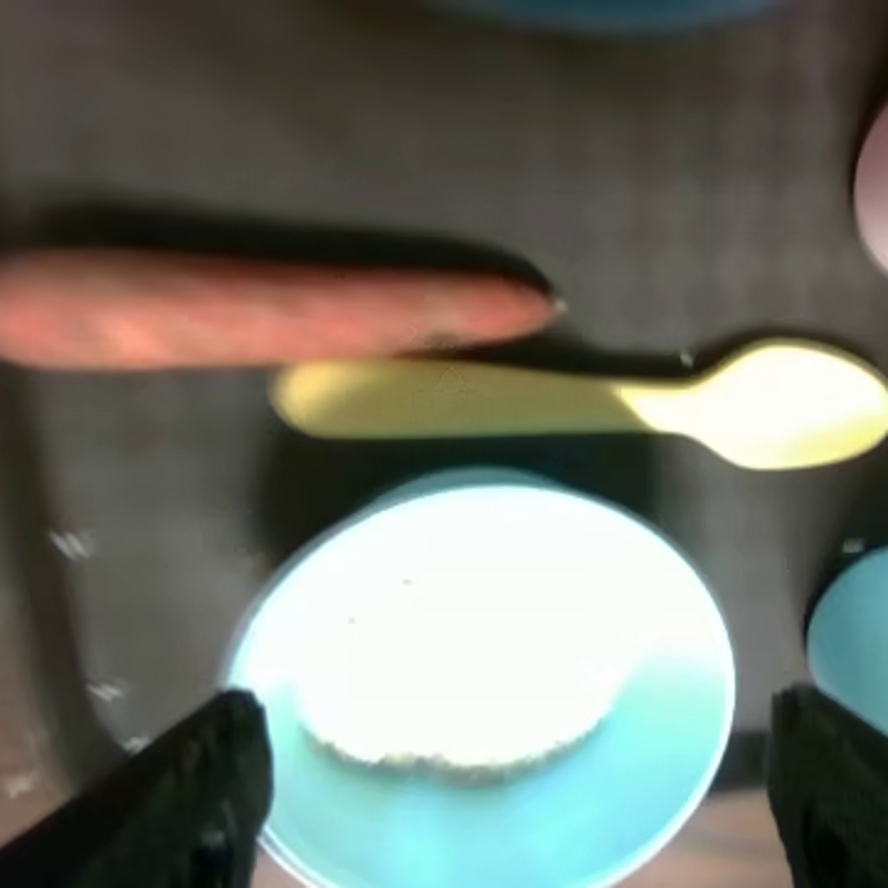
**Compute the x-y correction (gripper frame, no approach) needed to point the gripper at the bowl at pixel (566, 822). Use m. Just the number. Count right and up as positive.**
(0.02, -0.12)

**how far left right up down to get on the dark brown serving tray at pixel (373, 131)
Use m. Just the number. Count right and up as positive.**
(-0.03, 0.06)

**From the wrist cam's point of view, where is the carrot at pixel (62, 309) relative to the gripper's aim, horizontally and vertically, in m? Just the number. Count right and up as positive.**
(-0.09, 0.02)

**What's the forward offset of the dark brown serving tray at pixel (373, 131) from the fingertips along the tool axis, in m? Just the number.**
0.13

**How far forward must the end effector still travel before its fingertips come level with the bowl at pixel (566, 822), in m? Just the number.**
0.08

